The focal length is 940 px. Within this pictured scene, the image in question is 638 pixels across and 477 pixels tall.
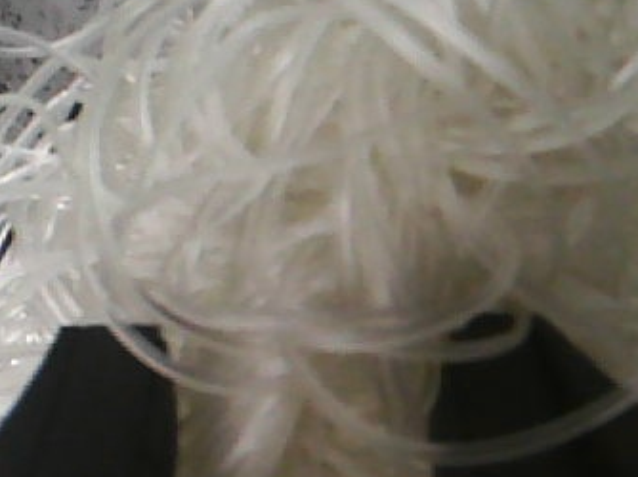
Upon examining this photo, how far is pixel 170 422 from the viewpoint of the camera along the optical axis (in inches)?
4.12

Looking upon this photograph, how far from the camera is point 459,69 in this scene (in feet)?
0.372

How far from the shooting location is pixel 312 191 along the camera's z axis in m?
0.113

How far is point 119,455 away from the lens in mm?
92

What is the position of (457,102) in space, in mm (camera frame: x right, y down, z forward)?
(16, -16, 111)

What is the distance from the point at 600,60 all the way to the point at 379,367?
47 mm

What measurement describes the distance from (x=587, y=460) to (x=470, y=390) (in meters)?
0.014

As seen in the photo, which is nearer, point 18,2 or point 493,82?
point 493,82

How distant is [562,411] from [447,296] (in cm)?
1.9

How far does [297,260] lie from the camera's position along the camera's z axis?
4.42 inches

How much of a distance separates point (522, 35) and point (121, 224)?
5.5 cm

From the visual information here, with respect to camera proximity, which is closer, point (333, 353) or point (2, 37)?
point (333, 353)

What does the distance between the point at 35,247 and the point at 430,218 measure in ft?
0.206

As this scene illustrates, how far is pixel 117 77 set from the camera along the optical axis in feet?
0.420

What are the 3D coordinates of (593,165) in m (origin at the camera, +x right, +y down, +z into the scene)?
(0.032, -0.009, 0.113)

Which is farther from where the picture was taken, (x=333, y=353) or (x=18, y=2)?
(x=18, y=2)

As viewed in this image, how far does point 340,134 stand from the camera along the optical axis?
0.114 m

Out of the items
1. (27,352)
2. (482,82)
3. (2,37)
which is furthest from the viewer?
(2,37)

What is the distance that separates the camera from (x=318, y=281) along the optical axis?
0.111 meters

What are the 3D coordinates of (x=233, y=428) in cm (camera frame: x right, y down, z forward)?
(-1.0, 2.1, 11.0)

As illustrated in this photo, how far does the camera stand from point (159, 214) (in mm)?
118

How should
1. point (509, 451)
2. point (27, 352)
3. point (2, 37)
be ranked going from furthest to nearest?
point (2, 37) → point (27, 352) → point (509, 451)

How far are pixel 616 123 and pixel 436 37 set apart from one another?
0.079 feet
